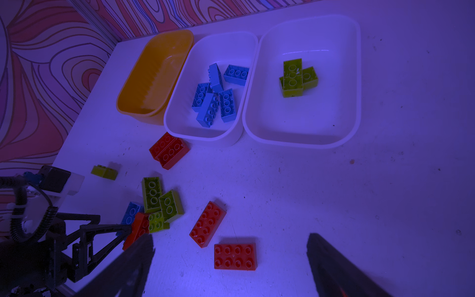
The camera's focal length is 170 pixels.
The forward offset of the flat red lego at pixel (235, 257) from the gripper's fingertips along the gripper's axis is 9.4 cm.
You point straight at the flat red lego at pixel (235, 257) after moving 1.3 cm to the right and 16.5 cm down.
